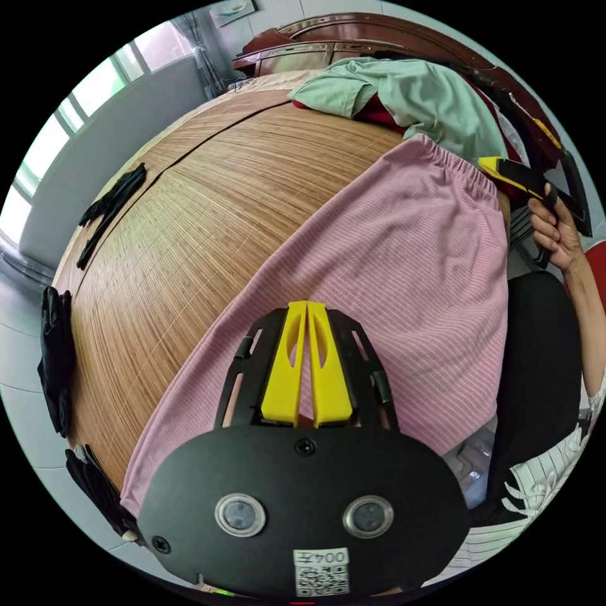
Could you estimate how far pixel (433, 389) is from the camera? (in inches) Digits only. 5
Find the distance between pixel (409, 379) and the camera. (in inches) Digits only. 6
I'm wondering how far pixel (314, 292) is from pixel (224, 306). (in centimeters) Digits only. 12
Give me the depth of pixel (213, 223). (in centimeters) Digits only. 25
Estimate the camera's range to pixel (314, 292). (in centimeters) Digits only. 18
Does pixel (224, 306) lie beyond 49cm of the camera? no
